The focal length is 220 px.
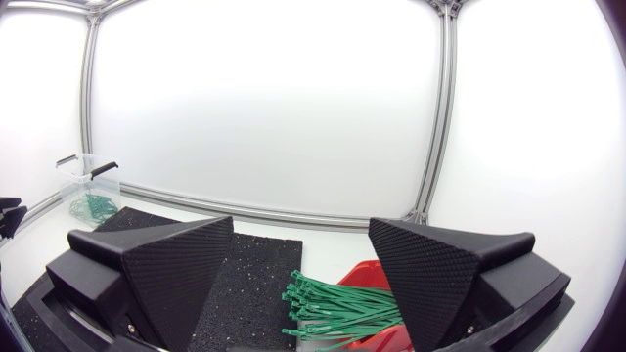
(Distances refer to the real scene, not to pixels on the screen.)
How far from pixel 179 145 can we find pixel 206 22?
0.399m

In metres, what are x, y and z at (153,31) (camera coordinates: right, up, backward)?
(-0.515, 0.456, -0.527)

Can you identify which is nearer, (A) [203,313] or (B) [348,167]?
(A) [203,313]

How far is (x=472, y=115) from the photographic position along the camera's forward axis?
17.00 inches

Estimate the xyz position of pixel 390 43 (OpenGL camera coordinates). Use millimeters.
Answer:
(249, 348, -534)

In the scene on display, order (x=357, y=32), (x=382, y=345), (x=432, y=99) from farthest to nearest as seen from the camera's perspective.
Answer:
(x=432, y=99) > (x=357, y=32) > (x=382, y=345)

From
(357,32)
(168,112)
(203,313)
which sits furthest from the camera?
(168,112)

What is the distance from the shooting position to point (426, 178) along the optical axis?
0.606 m

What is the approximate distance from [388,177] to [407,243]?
2.030 feet

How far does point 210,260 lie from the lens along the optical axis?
0.259ft

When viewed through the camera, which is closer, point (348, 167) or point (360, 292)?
point (360, 292)

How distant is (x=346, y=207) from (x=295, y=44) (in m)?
0.508

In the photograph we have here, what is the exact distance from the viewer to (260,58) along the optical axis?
0.562 metres

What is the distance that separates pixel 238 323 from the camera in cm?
29.8

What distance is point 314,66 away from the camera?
0.565 meters

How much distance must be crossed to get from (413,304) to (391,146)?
0.610 meters

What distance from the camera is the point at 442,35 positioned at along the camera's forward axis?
495 millimetres

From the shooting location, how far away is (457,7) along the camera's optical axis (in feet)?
1.345

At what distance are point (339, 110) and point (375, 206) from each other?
32.1 centimetres

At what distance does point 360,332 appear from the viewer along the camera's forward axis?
24.9 centimetres

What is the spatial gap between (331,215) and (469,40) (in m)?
0.668

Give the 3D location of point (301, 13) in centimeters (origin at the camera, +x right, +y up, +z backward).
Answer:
(-0.6, 42.5, -51.9)
